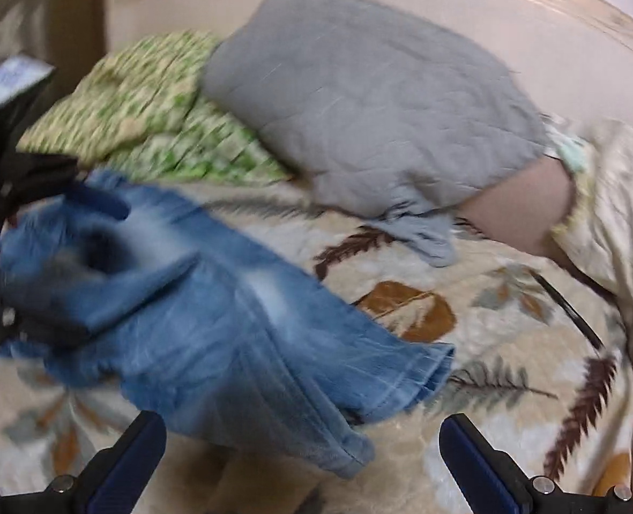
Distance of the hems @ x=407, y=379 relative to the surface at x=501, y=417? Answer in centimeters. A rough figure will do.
approx 12 centimeters
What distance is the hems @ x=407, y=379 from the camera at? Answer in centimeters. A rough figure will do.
It's 21 centimeters away.
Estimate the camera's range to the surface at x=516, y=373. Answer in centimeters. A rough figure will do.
Roughly 28 centimeters from the viewpoint.
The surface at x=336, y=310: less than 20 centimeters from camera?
No.
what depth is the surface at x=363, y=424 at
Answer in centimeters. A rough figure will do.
It's roughly 20 centimeters from the lens.
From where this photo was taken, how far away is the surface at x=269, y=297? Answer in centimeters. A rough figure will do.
Its depth is about 29 centimeters.
